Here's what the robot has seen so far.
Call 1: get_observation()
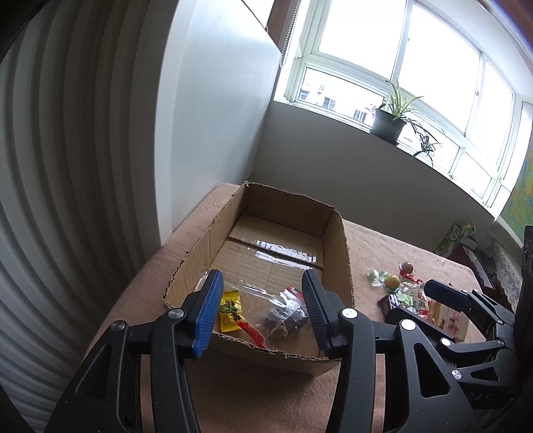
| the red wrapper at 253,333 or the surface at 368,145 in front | the red wrapper at 253,333 |
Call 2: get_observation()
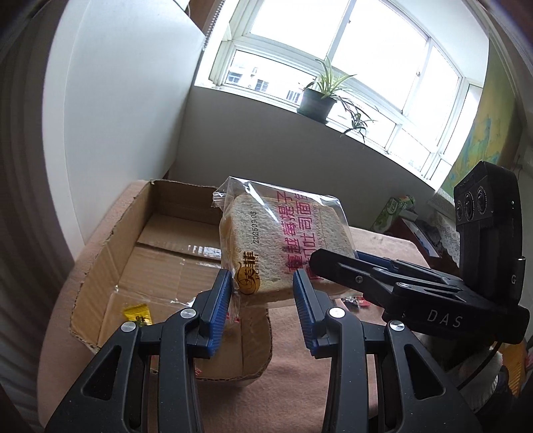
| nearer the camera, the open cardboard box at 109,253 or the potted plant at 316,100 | the open cardboard box |
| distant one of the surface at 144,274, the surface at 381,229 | the surface at 381,229 |
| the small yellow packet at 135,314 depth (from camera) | 16.3 cm |
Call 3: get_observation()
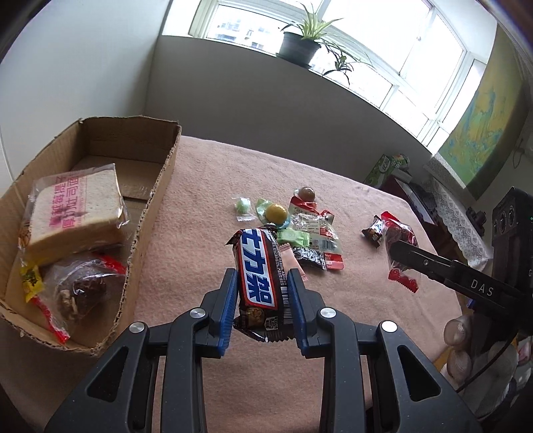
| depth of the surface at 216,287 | 17.2 cm |
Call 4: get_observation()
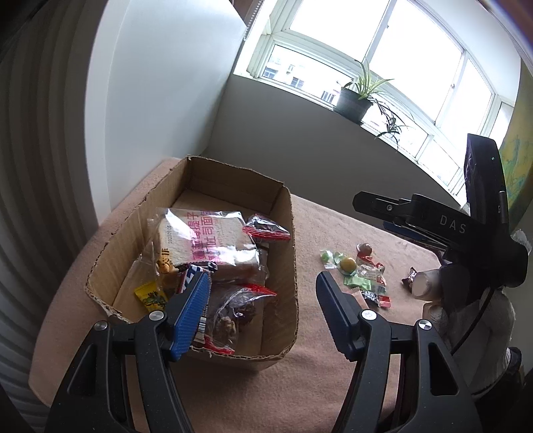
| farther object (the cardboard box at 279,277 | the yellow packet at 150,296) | the cardboard box |
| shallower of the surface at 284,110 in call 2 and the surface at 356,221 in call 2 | the surface at 284,110 in call 2 |
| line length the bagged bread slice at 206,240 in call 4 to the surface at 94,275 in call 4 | 12.0 cm |
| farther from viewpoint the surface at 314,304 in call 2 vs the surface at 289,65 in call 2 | the surface at 289,65 in call 2 |
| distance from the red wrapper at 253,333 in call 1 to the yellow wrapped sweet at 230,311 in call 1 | 3.3 cm |
